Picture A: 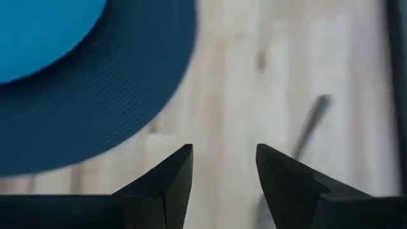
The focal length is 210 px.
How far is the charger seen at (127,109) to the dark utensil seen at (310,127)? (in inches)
9.4 inches
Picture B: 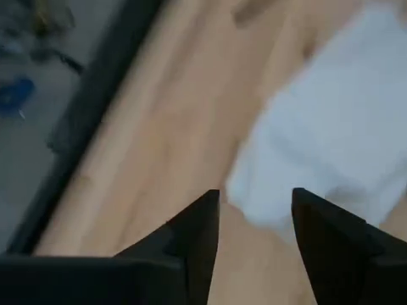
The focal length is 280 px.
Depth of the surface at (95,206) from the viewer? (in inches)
12.7 inches
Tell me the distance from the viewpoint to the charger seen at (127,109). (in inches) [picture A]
9.0 inches
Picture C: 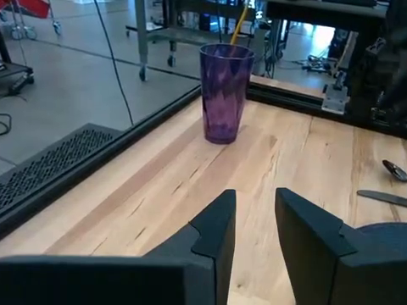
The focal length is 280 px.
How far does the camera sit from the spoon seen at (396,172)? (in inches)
16.8 inches
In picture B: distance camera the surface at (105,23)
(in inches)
74.7 inches
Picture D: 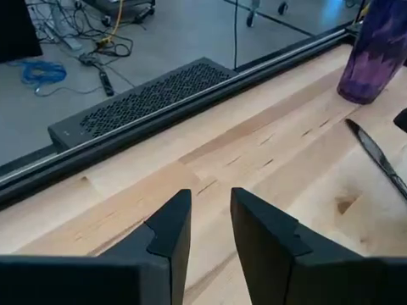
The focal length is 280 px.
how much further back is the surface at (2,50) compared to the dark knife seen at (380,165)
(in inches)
60.4 inches
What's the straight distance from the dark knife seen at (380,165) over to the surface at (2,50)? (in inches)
95.1 inches
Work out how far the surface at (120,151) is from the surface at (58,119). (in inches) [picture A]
2.8 inches
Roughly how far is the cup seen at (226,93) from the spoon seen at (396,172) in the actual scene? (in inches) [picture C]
12.4 inches
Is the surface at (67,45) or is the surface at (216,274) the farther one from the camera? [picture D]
the surface at (67,45)
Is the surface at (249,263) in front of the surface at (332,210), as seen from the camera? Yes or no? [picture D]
yes
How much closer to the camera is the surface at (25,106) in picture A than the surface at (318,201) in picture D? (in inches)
4.5 inches
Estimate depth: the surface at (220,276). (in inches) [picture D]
9.8 inches
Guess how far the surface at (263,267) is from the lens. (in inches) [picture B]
9.1 inches
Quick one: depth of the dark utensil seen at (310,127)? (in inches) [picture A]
11.1 inches
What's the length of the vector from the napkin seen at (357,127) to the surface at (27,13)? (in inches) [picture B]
107.6 inches
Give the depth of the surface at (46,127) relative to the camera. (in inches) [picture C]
81.8 inches
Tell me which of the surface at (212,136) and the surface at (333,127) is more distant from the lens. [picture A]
the surface at (333,127)
